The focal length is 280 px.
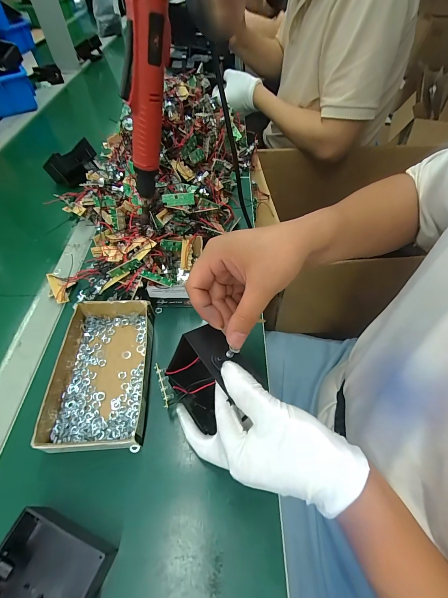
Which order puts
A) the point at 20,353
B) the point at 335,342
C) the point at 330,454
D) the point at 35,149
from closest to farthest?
the point at 330,454 → the point at 20,353 → the point at 335,342 → the point at 35,149

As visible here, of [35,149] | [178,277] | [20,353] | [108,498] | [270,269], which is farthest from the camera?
[35,149]

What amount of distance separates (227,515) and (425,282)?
298 millimetres

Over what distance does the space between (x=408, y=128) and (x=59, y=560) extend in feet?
7.89

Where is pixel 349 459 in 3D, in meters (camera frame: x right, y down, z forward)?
(0.094, 0.120, 0.206)

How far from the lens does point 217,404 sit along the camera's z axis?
9.84 inches

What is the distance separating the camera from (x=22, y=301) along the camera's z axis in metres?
0.83

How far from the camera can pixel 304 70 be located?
636mm

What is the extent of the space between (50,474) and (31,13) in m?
1.97

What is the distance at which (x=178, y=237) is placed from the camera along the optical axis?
43.4 cm

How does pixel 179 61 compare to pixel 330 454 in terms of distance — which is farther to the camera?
pixel 179 61

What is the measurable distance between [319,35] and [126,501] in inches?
33.56

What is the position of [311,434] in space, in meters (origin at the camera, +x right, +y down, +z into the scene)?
(0.067, 0.104, 0.212)

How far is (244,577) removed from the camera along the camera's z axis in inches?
9.67

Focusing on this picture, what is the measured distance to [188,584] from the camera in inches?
9.60

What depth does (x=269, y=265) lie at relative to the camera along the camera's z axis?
9.73 inches

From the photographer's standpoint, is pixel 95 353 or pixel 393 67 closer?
pixel 95 353

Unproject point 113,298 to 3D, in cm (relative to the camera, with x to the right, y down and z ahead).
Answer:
(-16.4, -0.1, 40.9)

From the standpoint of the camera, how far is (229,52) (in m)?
0.75

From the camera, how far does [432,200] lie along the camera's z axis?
32.6cm

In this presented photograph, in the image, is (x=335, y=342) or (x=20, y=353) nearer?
(x=20, y=353)

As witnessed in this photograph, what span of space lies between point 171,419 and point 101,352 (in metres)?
0.13

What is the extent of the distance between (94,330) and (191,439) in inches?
8.11
